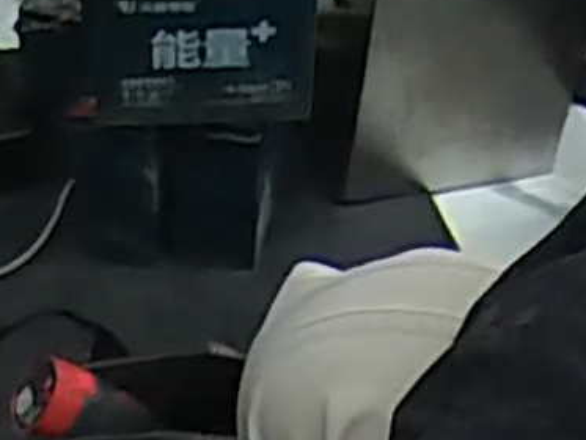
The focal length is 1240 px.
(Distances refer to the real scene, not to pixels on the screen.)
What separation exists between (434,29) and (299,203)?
199mm

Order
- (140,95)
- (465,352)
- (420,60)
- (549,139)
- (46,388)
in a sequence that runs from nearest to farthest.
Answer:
1. (465,352)
2. (46,388)
3. (140,95)
4. (420,60)
5. (549,139)

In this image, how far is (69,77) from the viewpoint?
3.440 ft

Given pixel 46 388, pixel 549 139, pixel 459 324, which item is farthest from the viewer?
pixel 549 139

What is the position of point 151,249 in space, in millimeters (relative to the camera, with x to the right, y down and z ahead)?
(-127, 26, 1113)

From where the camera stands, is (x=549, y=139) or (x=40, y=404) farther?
(x=549, y=139)

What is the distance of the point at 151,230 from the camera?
1.103m

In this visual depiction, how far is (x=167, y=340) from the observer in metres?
1.176

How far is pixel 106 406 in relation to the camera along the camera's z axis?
0.833 metres

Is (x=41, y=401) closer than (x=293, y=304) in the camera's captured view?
No

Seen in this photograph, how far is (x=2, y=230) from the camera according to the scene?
1.130m

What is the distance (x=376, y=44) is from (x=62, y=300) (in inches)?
14.32

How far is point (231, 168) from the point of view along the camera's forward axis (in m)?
1.068

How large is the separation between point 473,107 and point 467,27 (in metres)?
0.098

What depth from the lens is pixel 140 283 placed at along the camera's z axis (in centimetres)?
113.5

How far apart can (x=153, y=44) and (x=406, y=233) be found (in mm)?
396

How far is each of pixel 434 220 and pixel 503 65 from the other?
18.1cm

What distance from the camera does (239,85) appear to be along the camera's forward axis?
1.017 metres

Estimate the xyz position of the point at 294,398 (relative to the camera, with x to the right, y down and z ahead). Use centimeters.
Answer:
(0.0, 6.5, 45.5)

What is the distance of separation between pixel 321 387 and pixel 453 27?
2.388ft

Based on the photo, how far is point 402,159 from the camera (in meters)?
1.208

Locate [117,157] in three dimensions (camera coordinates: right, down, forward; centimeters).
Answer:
(-14.9, -5.2, 104.2)
